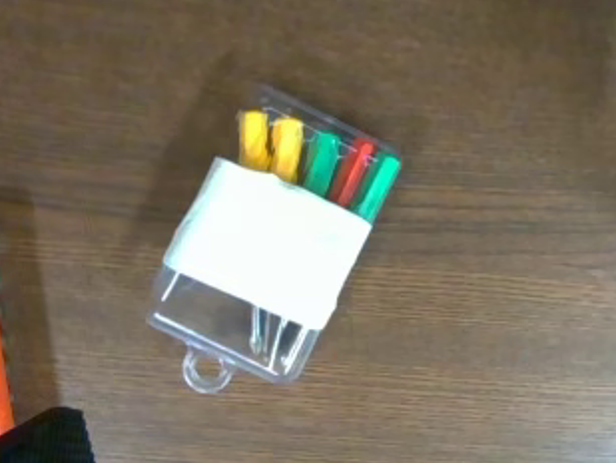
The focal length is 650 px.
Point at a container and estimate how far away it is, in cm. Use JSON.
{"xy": [270, 236], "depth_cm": 26.1}
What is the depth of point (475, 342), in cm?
29.9
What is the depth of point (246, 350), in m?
0.289
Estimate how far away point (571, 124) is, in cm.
30.3
